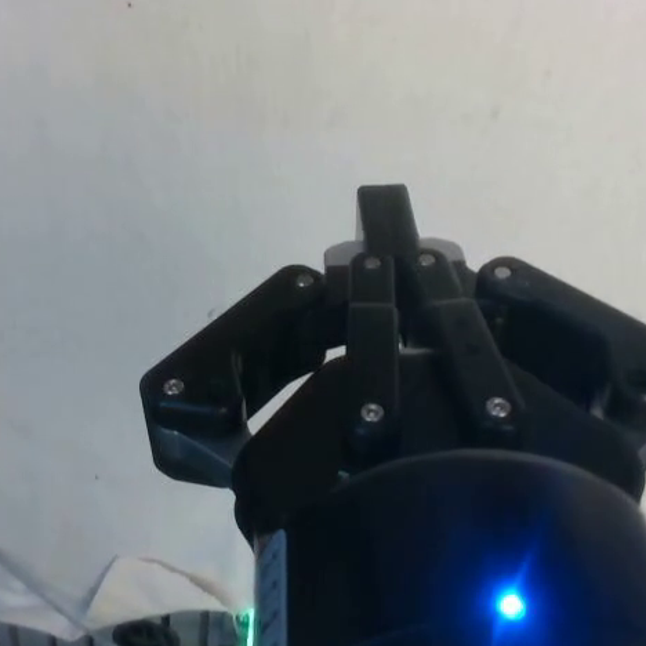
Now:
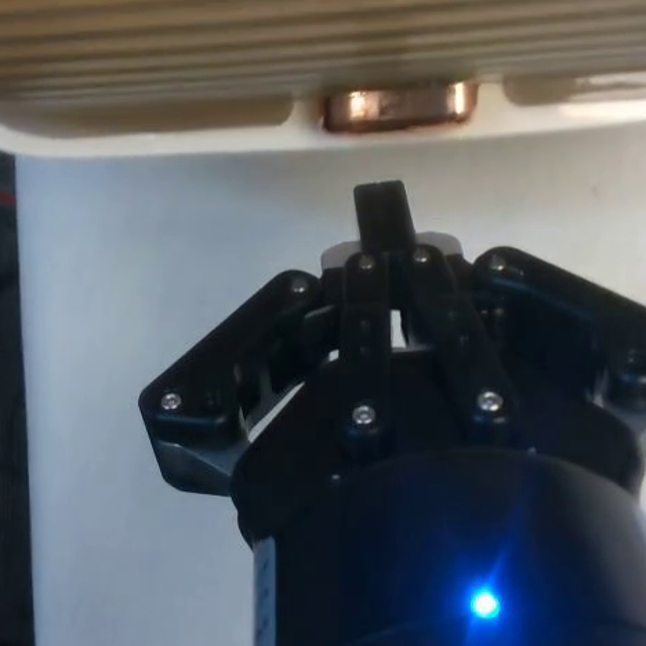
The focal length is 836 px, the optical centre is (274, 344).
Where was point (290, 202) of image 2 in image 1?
out of view
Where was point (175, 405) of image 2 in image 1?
moved
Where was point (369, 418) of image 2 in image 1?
moved
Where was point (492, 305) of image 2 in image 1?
moved
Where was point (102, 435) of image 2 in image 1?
out of view
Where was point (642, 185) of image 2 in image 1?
out of view
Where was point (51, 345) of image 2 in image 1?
out of view
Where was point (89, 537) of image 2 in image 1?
out of view
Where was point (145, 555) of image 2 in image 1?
out of view
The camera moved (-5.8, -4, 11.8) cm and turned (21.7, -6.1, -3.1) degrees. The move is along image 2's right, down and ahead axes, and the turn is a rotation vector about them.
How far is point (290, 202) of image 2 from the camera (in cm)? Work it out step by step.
Match in image 1: out of view, so can't triangulate
Depth ≈ 40.0 cm
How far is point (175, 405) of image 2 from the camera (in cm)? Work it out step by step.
Match in image 1: it moved, so can't triangulate
Depth ≈ 16.3 cm
